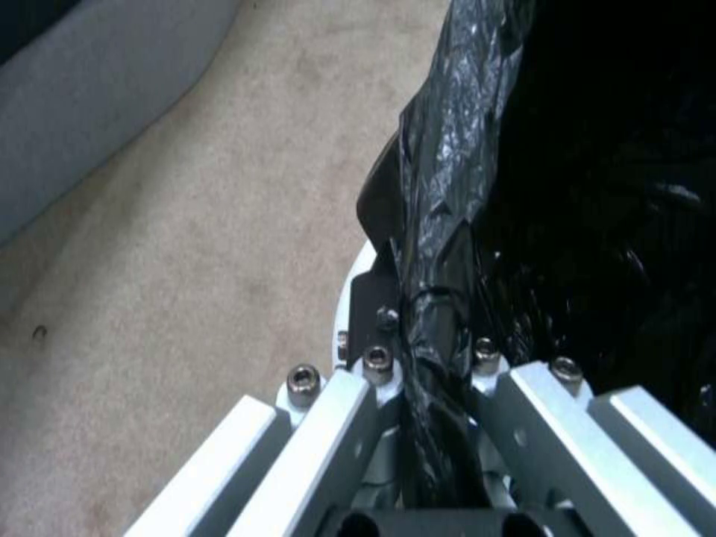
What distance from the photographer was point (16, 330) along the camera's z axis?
19.02 inches

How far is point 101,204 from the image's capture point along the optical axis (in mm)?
586

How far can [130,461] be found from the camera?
421 millimetres

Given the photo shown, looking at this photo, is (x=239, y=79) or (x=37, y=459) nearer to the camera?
(x=37, y=459)

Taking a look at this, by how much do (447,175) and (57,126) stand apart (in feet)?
2.048

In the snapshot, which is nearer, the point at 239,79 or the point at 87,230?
the point at 87,230

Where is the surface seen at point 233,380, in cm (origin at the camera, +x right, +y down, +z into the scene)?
(-15.8, 10.3, 47.0)

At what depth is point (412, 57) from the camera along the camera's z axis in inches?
31.93

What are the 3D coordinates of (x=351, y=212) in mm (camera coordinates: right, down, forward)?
(-9, -74, 598)

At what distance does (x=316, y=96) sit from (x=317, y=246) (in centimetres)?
28.8

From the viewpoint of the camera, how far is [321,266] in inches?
21.80

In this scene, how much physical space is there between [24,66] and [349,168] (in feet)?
1.460

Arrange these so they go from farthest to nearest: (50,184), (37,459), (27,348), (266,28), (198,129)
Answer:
(266,28) > (198,129) > (50,184) > (27,348) > (37,459)

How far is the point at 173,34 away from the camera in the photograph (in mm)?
628

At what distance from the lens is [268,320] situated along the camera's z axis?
0.510 metres

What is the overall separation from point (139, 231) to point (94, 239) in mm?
66

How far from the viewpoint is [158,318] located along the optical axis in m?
0.504

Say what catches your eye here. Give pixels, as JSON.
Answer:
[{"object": "black bag", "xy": [440, 246]}]
